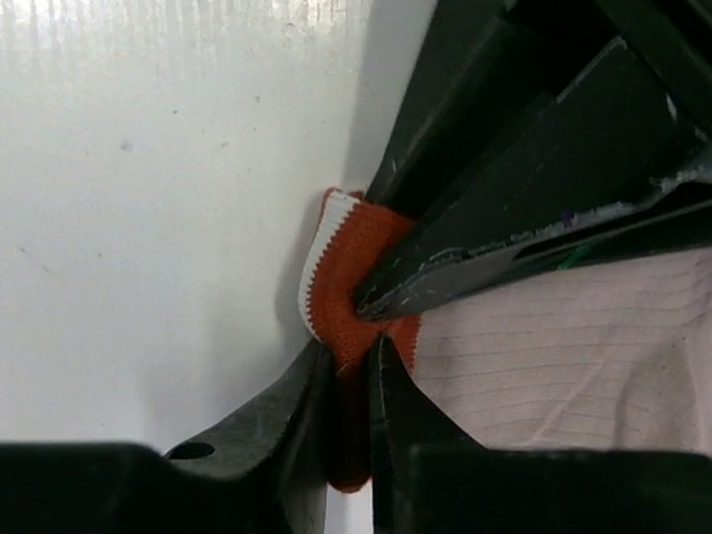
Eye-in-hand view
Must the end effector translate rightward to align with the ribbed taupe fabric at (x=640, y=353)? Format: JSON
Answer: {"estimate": true}
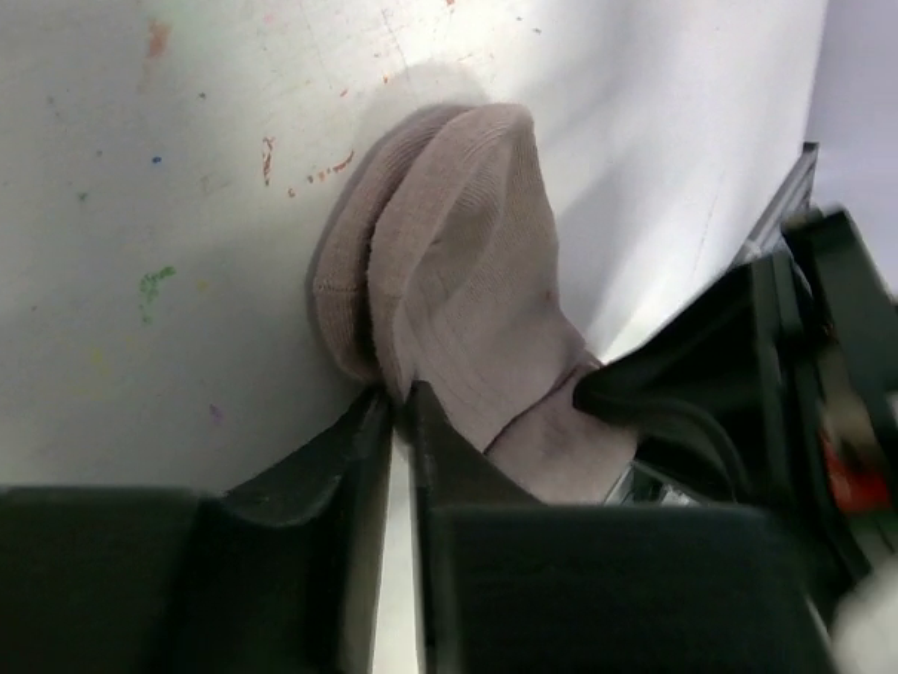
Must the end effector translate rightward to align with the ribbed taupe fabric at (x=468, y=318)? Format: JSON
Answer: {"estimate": true}
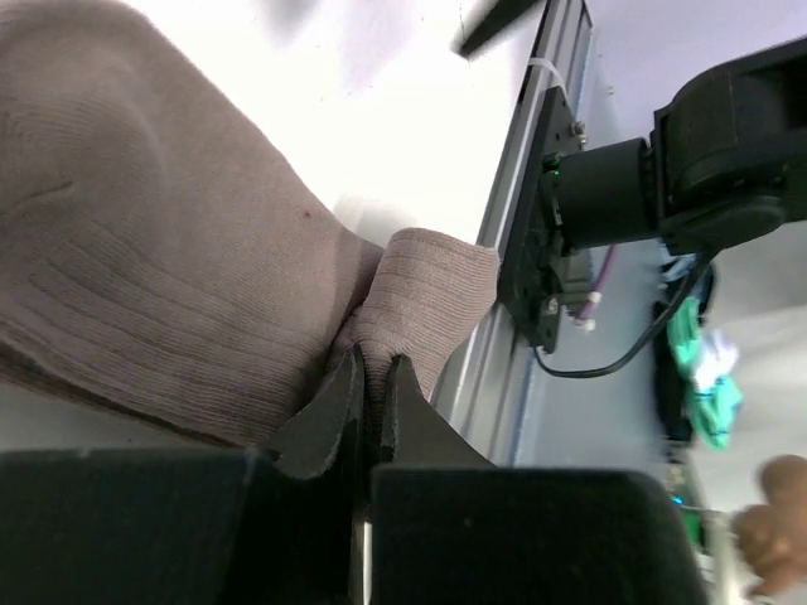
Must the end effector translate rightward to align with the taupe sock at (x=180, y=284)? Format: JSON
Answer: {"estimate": false}
